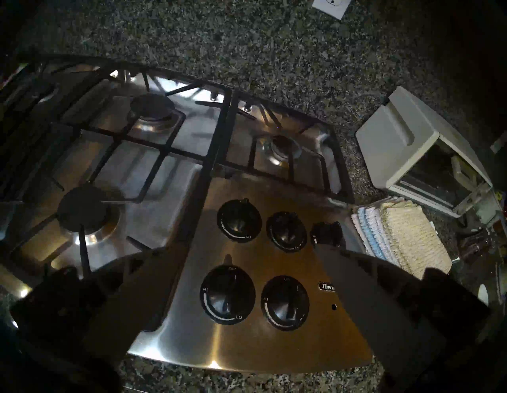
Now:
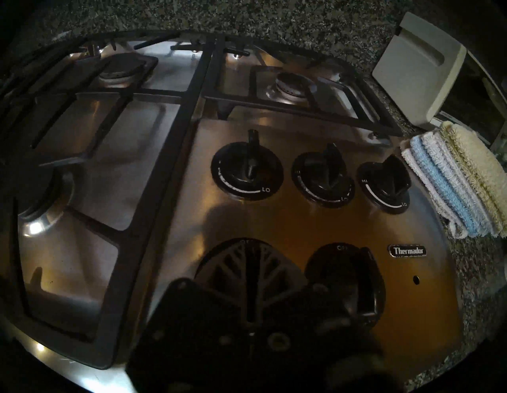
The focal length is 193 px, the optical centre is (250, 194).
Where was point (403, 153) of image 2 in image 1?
[352, 215]
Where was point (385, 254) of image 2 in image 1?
[315, 287]
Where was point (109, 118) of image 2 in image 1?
[152, 173]
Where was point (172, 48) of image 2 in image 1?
[196, 99]
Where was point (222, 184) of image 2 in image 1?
[222, 230]
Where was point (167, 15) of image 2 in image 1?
[193, 58]
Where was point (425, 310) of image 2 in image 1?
[337, 328]
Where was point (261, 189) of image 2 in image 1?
[245, 236]
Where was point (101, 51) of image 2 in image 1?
[132, 79]
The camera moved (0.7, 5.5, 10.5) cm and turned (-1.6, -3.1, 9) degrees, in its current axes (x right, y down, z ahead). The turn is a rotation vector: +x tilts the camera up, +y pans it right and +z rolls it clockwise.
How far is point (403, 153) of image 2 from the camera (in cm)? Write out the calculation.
Same point in image 1: (352, 215)
Lens distortion: too large to triangulate
Depth by eye ≈ 23.2 cm
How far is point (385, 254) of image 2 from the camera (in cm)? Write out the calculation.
Same point in image 1: (315, 287)
Lens distortion: too large to triangulate
Depth by eye ≈ 15.4 cm
